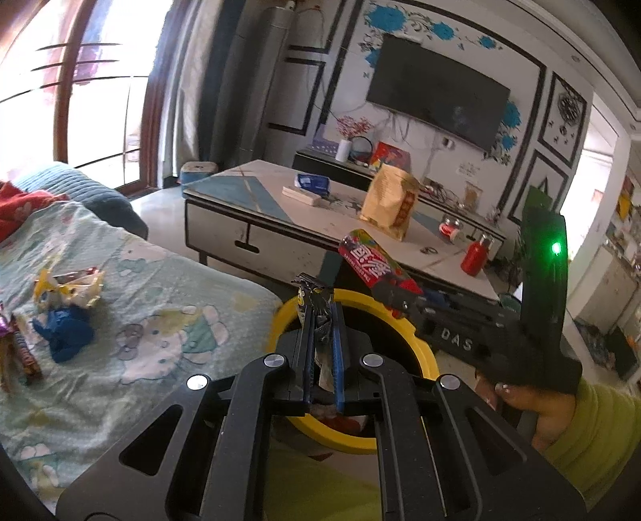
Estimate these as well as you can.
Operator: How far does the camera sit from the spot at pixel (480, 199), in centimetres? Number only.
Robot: 192.4
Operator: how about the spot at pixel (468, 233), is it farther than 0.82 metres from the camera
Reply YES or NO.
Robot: YES
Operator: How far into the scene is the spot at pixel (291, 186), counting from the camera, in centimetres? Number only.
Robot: 109.4
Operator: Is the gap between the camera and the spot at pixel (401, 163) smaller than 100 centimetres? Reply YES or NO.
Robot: NO
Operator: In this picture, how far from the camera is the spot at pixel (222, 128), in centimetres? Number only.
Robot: 185.7
